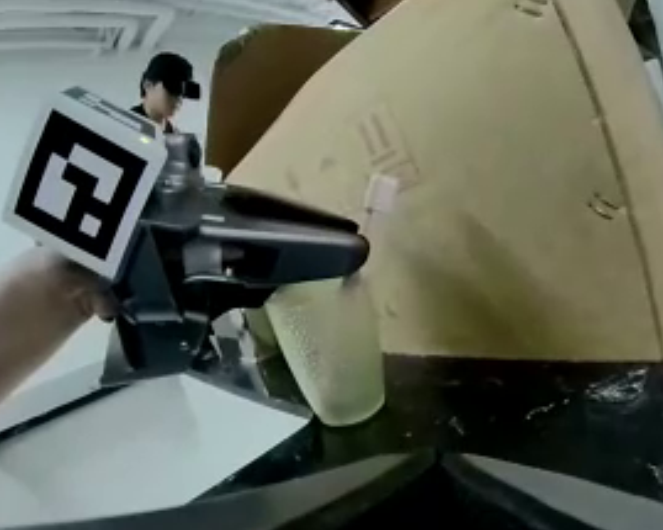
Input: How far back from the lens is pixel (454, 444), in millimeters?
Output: Approx. 193 mm
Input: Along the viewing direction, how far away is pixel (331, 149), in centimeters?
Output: Approx. 31.0 cm
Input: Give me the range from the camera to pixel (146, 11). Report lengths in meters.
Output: Approx. 1.951 m
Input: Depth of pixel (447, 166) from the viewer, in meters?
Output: Approx. 0.239 m
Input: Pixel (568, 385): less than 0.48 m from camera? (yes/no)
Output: Yes
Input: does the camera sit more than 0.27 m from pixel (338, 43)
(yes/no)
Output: Yes
